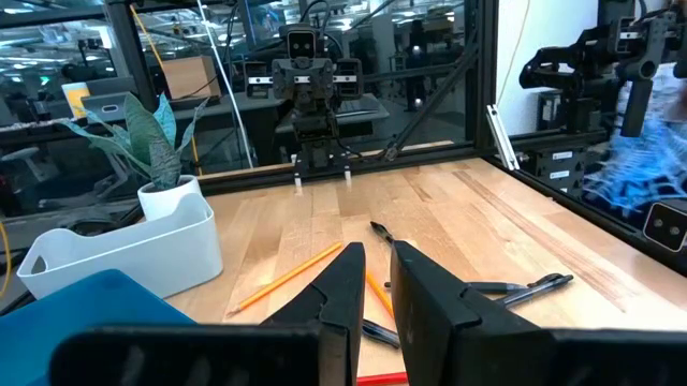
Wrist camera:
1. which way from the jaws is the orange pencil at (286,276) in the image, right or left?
left
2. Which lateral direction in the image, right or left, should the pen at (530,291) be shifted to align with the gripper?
left
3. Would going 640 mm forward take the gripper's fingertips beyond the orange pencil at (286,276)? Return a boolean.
True
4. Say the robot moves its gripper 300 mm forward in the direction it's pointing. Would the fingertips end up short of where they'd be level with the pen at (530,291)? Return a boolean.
False
